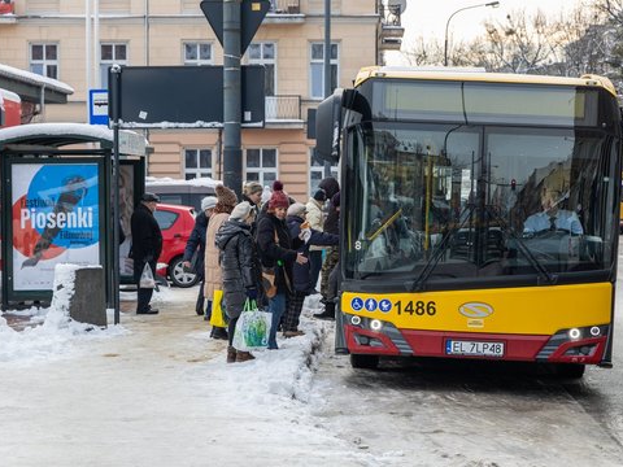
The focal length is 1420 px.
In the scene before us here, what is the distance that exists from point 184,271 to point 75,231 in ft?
21.4

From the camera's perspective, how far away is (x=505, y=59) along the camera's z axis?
7015 cm

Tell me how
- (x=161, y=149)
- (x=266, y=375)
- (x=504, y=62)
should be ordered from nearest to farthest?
(x=266, y=375) → (x=161, y=149) → (x=504, y=62)

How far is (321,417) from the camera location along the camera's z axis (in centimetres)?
1069

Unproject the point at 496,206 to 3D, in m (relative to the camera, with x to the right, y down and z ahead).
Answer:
(1.61, -0.23, 12.32)

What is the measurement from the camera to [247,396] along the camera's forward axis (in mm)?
10933

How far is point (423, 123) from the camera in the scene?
1249 cm

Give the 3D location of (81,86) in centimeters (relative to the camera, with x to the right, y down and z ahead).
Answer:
(-850, -544, 5221)

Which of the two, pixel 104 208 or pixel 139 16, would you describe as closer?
pixel 104 208

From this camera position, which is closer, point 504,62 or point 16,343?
point 16,343

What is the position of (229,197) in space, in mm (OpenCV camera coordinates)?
(-898, -389, 15438)

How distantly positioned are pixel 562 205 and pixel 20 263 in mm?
8360

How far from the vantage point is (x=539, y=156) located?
12370 millimetres

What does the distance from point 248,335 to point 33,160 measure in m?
6.27

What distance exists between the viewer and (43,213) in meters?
18.2

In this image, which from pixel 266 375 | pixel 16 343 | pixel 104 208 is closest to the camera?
pixel 266 375

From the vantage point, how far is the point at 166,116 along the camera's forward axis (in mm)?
16267

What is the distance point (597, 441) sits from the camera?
9.93m

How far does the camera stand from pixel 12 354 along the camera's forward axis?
527 inches

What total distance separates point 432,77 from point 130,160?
933 centimetres

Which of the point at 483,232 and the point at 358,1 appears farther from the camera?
the point at 358,1

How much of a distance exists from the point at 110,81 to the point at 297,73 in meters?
36.1

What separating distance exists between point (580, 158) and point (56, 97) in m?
19.6
